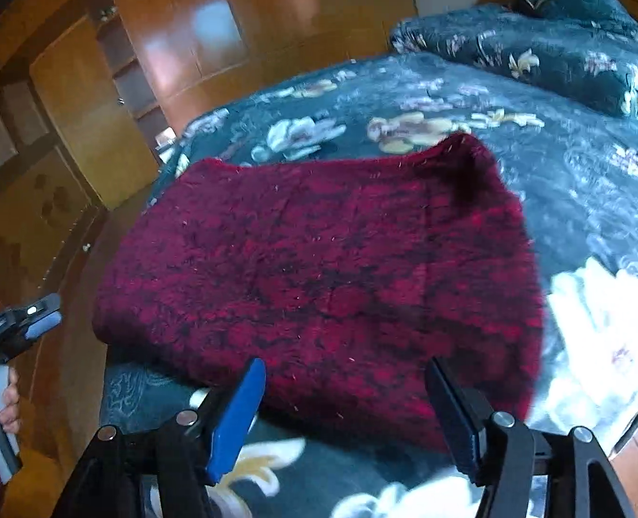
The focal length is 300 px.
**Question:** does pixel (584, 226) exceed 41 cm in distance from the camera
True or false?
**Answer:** False.

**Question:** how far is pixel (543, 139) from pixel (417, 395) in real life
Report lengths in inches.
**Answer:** ~18.1 in.

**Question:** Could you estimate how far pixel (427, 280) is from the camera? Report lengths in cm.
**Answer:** ~16.2 cm.

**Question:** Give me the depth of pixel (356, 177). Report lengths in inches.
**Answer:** ~10.1 in.

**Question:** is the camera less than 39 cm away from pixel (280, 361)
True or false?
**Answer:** True.

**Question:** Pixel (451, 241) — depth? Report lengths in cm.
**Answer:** ~17.0 cm.

